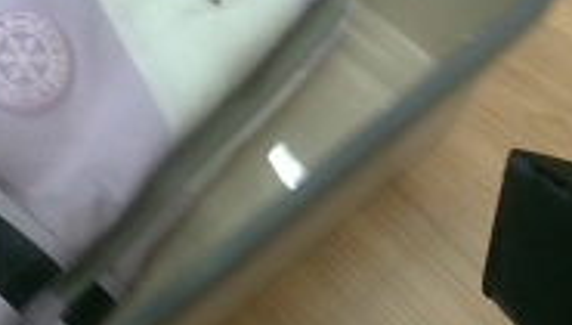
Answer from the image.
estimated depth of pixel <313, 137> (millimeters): 259
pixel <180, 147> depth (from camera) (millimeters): 219
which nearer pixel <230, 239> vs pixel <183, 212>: pixel <230, 239>
